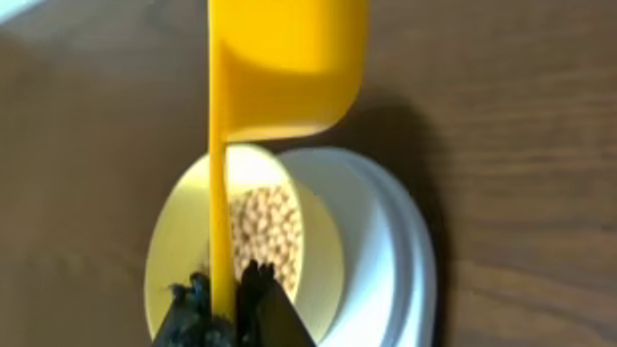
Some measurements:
Could you estimate how far the spot at pixel column 522, row 144 is from the camera? 33.0 cm
Say the depth of the spot at pixel column 414, row 162. 36.8 cm
Please verify whether the lens is less than 80 cm from the spot at pixel column 456, row 148. Yes
